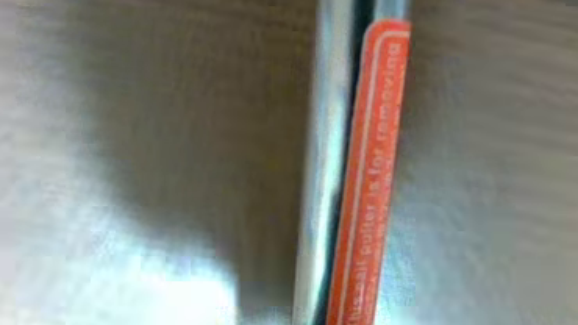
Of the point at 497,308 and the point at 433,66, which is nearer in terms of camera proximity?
the point at 433,66

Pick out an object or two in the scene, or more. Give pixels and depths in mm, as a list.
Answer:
- orange label (372, 188): 67 mm

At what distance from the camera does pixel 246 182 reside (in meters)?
0.10

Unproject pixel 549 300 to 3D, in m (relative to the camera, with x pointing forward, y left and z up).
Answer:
(0.106, -0.057, -0.030)

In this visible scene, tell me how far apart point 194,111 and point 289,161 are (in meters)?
0.02

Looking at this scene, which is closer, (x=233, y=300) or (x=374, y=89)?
(x=374, y=89)

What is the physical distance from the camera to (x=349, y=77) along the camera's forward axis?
0.07 meters

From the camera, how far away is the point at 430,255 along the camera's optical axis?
0.332 feet

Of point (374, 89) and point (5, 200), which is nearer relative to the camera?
point (374, 89)

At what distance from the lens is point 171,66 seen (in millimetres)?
86

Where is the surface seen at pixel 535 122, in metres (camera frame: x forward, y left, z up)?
(0.089, -0.044, 0.007)

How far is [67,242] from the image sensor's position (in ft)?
0.33

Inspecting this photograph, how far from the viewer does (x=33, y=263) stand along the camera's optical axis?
0.10 meters

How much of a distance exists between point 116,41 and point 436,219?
6.6 centimetres

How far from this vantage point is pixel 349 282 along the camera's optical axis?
0.225ft

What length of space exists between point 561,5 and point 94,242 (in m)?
0.09

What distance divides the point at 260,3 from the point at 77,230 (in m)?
0.06

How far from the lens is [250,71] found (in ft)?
0.28
